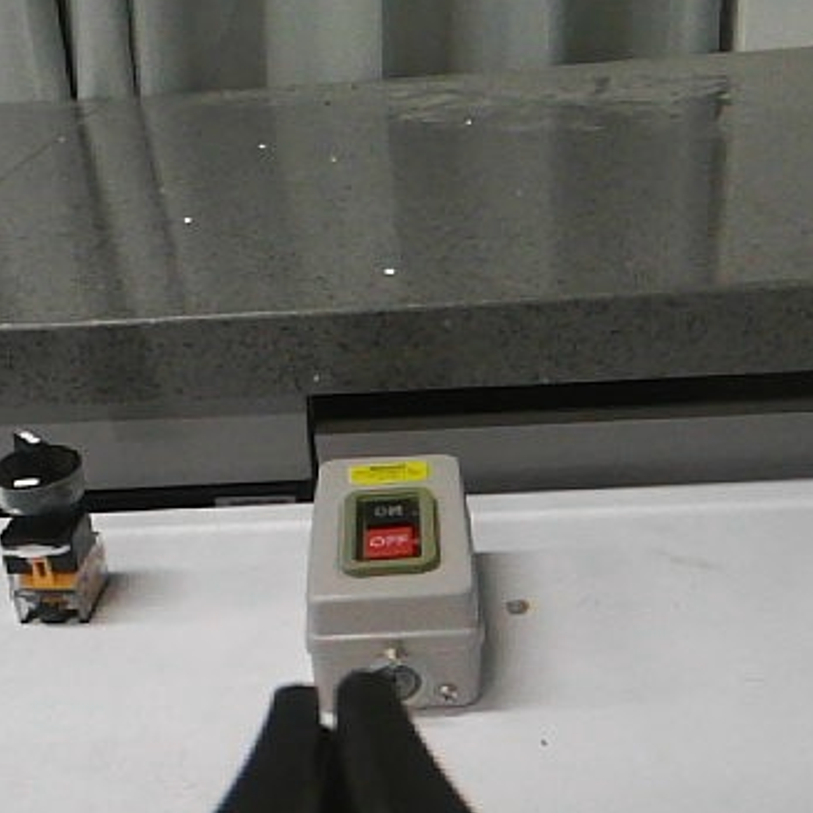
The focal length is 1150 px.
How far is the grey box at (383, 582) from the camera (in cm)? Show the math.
Real size ≈ 5.7 cm
Edges: (307, 584), (478, 581)
Apparent size = √((478 - 307)² + (584 - 581)²) = 171 px
Distance = focal length × real size / apparent size = 1150 × 5.7 / 171 = 38.3 cm
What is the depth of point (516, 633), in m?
0.432
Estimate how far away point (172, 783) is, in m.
0.376
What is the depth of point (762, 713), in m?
0.384
